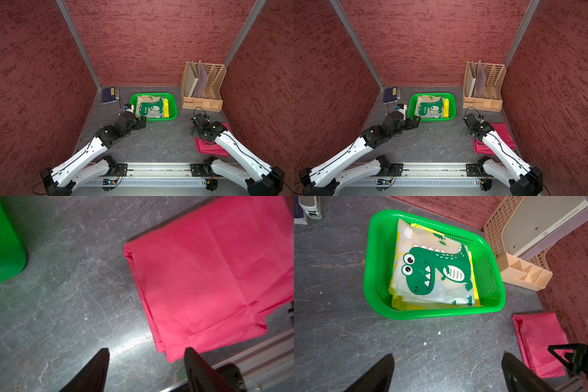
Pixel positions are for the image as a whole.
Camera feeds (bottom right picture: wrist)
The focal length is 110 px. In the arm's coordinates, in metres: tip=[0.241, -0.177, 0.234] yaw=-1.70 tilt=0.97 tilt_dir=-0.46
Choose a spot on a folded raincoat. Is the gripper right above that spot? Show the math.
Folded raincoat: at (433, 270)
Where the gripper would land: (410, 352)
Offset right in the image ≈ 0.023 m
Offset up in the image ≈ 0.187 m
Image right, in the arm's axes = (cos(yaw), sin(yaw)) = (cos(-1.70), sin(-1.70)) = (-0.129, -0.992)
Image up, in the arm's axes = (-sin(yaw), cos(yaw)) = (0.992, -0.129)
Move = offset right × image right + offset up × image up = 0.023 × (-0.129, -0.992) + 0.187 × (0.992, -0.129) = (0.183, -0.047) m
New position = tip + move = (0.241, -0.177) + (0.183, -0.047) = (0.424, -0.224) m
Length of the move = √(0.183² + (-0.047)²) = 0.189 m
Lined up (within 0.02 m)? 0.189 ≥ 0.02, so no
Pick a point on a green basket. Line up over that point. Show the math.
Green basket: at (368, 273)
Where the gripper would land: (410, 352)
Offset right in the image ≈ -0.107 m
Offset up in the image ≈ 0.130 m
Image right, in the arm's axes = (cos(yaw), sin(yaw)) = (cos(-1.70), sin(-1.70)) = (-0.129, -0.992)
Image up, in the arm's axes = (-sin(yaw), cos(yaw)) = (0.992, -0.129)
Move = offset right × image right + offset up × image up = -0.107 × (-0.129, -0.992) + 0.130 × (0.992, -0.129) = (0.143, 0.089) m
New position = tip + move = (0.241, -0.177) + (0.143, 0.089) = (0.384, -0.088) m
Length of the move = √(0.143² + 0.089²) = 0.168 m
Already lined up (within 0.02 m)? 0.168 ≥ 0.02, so no
